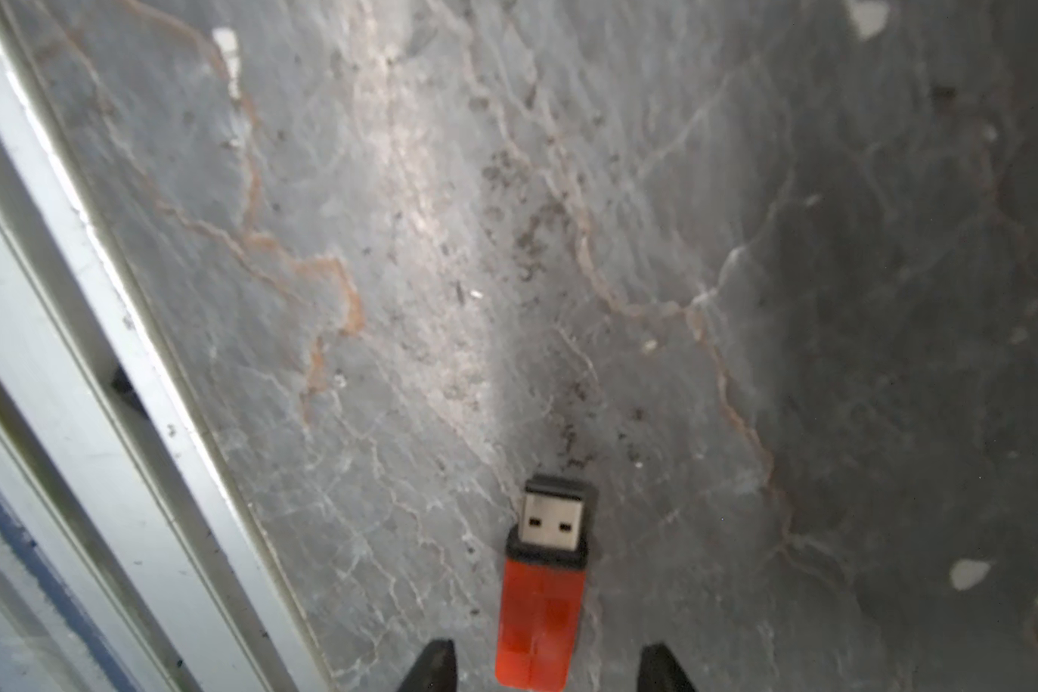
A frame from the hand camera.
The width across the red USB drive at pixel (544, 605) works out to 1.7 centimeters.
